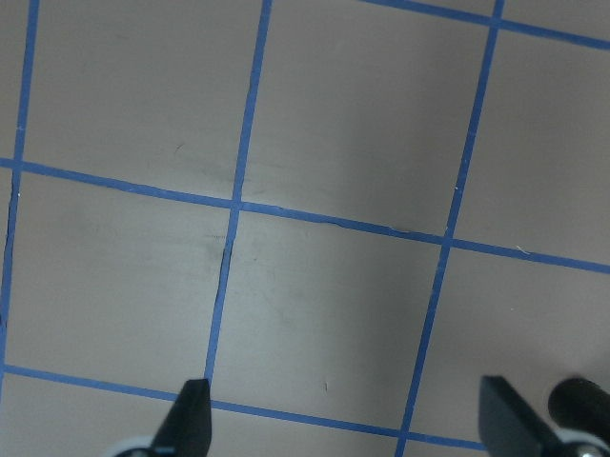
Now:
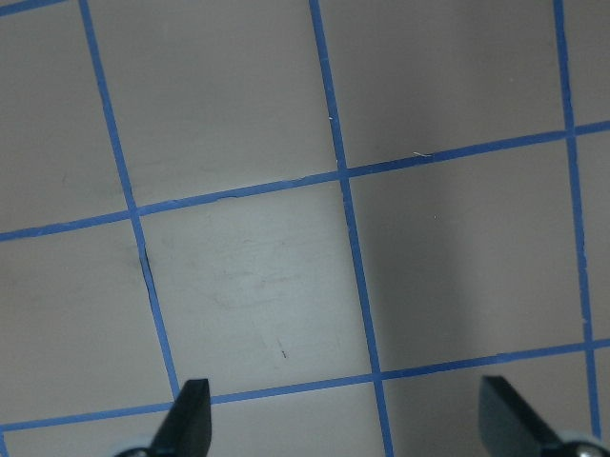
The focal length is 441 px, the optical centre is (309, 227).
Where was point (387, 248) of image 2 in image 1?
[459, 321]
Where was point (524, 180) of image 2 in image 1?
[598, 304]
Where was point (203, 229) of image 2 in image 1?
[296, 245]
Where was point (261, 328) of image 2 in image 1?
[313, 356]
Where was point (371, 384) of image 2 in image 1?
[394, 439]
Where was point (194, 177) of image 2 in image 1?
[309, 193]
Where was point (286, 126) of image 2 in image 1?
[413, 179]
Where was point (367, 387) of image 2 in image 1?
[389, 441]
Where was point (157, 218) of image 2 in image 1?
[257, 218]
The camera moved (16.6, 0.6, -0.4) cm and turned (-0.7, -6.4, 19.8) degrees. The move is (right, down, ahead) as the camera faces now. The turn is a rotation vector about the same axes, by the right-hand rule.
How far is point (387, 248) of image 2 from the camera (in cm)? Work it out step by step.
In image 1: (459, 321)
Lens distortion: small
With the camera's turn undone = (459, 321) rotated by (0.7, 6.4, -19.8) degrees = (539, 252)
Parallax in x = 539 - 387 = 152 px
Pixels from centre = 539 - 309 = 230 px
Depth = (focal length × move right - pixels from centre × move ahead) / parallax = (441 × 16.6 - 230 × (-0.4)) / 152 = (7320.6 - (-92)) / 152 = 7412.6 / 152 = 48.8 cm
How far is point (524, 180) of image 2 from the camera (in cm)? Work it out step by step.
In image 1: (598, 304)
Lens distortion: small
With the camera's turn undone = (598, 304) rotated by (0.7, 6.4, -19.8) degrees = (683, 185)
Parallax in x = 683 - 524 = 159 px
Pixels from centre = 683 - 309 = 374 px
Depth = (focal length × move right - pixels from centre × move ahead) / parallax = (441 × 16.6 - 374 × (-0.4)) / 159 = (7320.6 - (-149.6)) / 159 = 7470.2 / 159 = 47.0 cm
